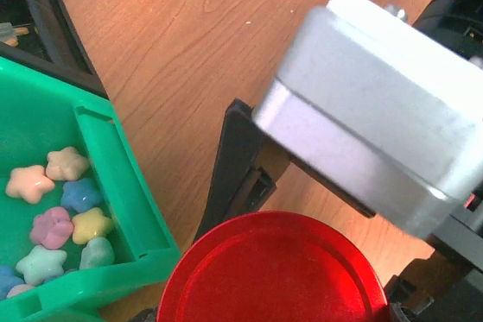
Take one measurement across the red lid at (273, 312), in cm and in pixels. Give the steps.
Physical span: about 5.9 cm
Opposite edges: (158, 312), (387, 312)
Span in the image = 387 - 158 = 229 px
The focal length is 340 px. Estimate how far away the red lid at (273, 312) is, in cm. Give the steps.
Depth = focal length * physical span / span in the image = 340 * 5.9 / 229 = 8.8 cm
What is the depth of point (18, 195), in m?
0.19
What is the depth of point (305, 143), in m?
0.09
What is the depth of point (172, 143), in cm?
23.6
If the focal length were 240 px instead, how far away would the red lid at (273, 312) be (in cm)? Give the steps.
Depth = focal length * physical span / span in the image = 240 * 5.9 / 229 = 6.2 cm
